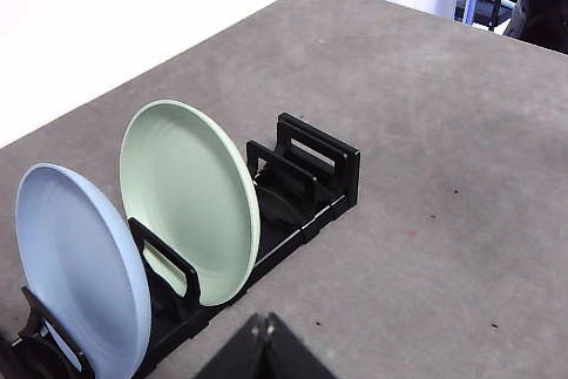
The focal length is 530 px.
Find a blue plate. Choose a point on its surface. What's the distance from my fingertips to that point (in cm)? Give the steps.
Where the fingertips would meet: pixel (263, 331), depth ≈ 13.3 cm
Blue plate: pixel (81, 273), depth ≈ 50.8 cm
Forward = object depth − fingertip depth = 50.8 − 13.3 = 37.5 cm
Right of the fingertips ≈ -17.3 cm
Down from the fingertips ≈ 2.1 cm
Straight-line distance = √(forward² + right² + down²) = √(37.5² + (-17.3)² + 2.1²) = 41.4 cm
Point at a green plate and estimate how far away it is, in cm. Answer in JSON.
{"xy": [190, 201], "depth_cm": 53.0}
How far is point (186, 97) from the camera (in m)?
0.804
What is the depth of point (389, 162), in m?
0.672
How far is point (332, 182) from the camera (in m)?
0.597
